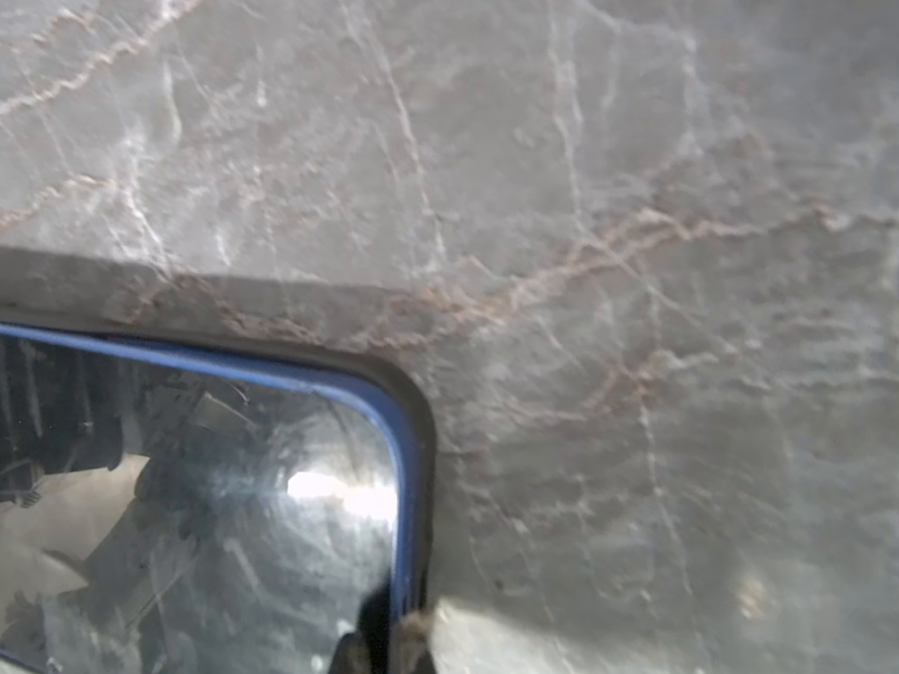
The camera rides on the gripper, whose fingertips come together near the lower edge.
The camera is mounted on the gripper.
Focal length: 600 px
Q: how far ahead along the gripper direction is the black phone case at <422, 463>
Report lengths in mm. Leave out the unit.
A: 20
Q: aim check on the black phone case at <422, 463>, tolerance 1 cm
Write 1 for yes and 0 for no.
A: 0
